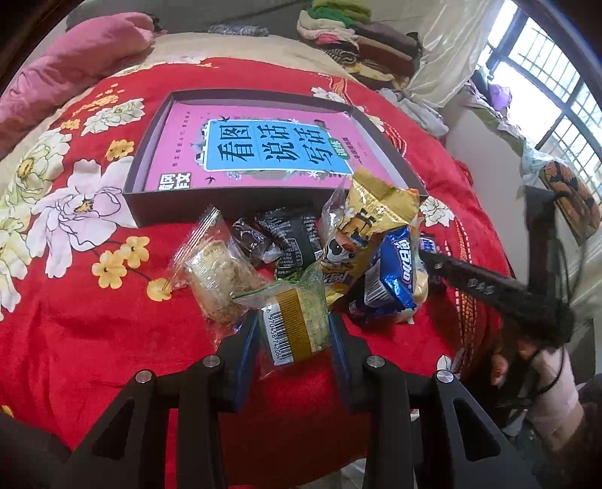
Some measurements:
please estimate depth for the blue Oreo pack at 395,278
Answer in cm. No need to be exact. 14 cm.
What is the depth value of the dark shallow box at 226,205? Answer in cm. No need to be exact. 17 cm.
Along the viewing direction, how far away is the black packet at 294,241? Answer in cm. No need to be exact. 17 cm.
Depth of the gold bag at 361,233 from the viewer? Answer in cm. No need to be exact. 12 cm.
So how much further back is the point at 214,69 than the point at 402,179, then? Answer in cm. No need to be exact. 11 cm.
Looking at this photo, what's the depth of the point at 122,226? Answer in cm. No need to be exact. 15 cm.
